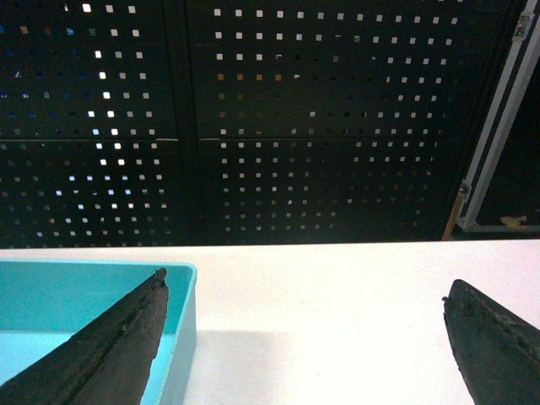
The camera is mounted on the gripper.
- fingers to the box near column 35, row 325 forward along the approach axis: 7.2 in
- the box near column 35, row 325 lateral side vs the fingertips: Left
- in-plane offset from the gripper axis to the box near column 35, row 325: 11.2 in left, 9.3 in down
